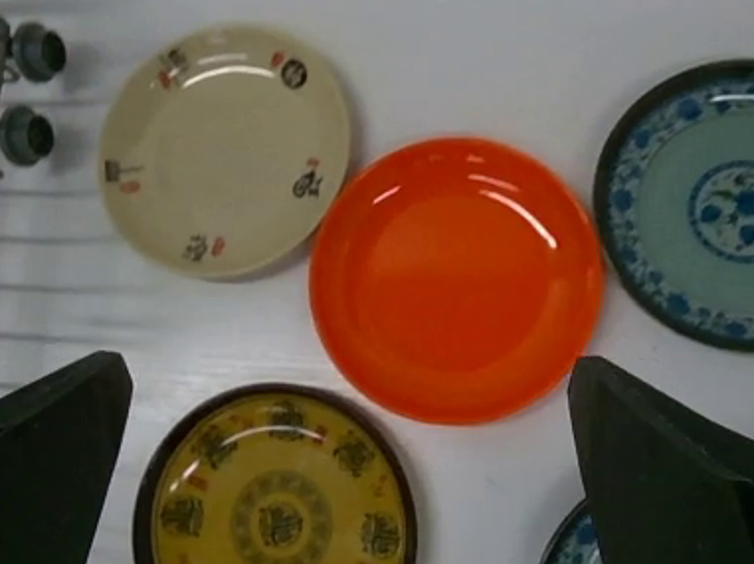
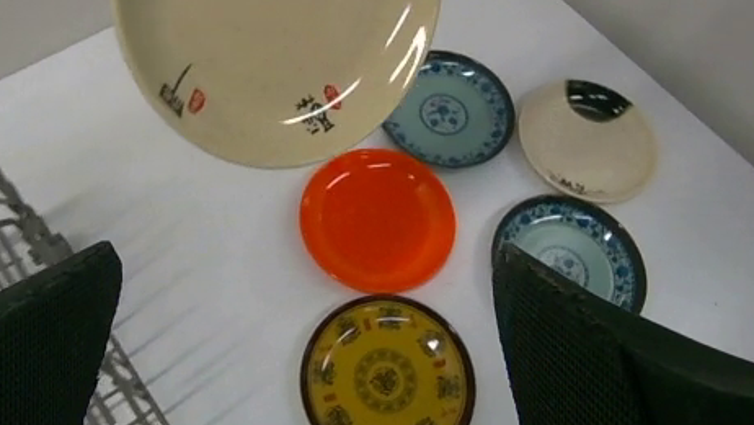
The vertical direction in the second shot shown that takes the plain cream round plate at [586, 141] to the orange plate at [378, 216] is down.
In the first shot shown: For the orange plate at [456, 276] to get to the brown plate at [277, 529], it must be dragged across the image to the left.
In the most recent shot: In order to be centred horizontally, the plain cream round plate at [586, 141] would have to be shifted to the left.
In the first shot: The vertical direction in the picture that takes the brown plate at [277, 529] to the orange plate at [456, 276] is up.
